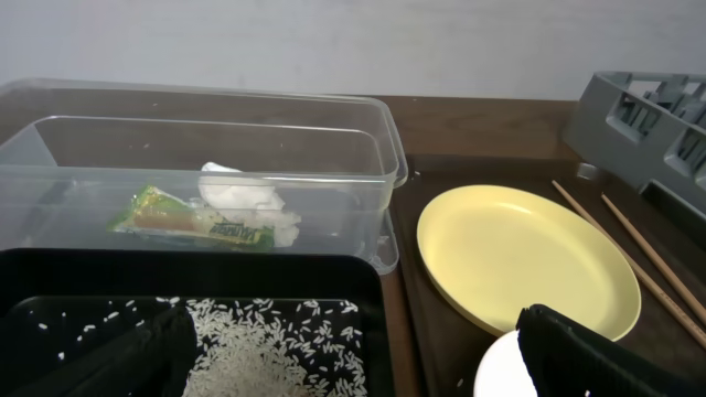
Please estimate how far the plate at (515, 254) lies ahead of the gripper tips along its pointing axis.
204 millimetres.
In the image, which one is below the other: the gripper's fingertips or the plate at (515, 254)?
The gripper's fingertips.
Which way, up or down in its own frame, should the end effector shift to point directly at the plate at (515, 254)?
Down.
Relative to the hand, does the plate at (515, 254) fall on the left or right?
Right.
